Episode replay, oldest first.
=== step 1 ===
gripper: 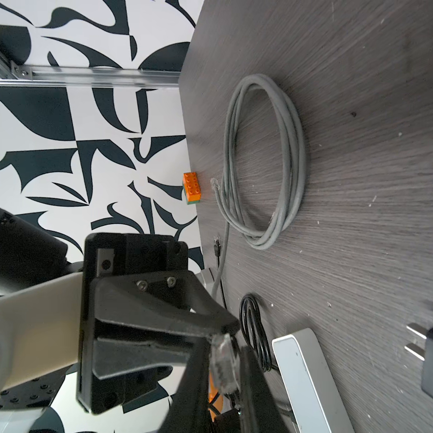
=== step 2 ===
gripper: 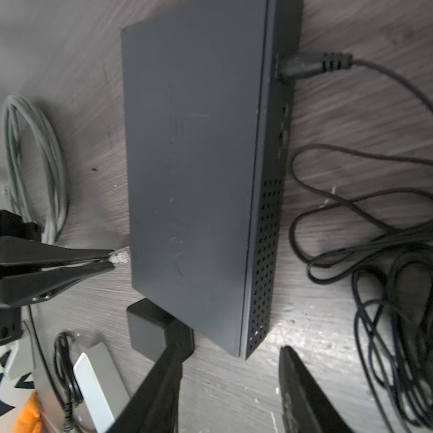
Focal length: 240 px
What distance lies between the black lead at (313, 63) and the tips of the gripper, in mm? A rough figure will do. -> approx. 108 millimetres
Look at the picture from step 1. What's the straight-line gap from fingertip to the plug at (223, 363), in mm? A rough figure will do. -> approx. 15 millimetres
